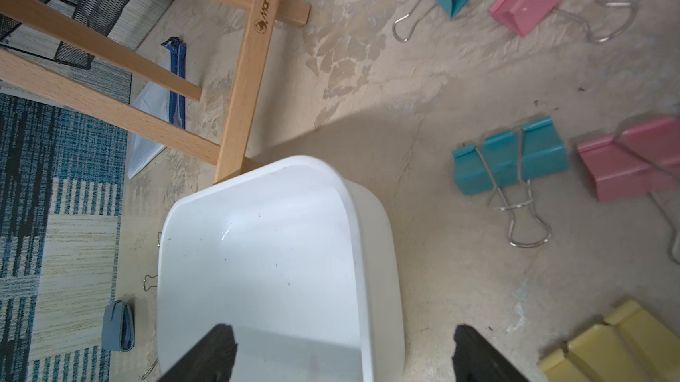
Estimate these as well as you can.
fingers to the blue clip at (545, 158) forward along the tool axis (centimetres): 6.1
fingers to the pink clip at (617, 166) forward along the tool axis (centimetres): 4.6
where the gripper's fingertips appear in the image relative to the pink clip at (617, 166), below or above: below
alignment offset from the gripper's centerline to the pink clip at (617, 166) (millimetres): 118 right, then 45 up
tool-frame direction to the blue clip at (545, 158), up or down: up
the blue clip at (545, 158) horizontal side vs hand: right
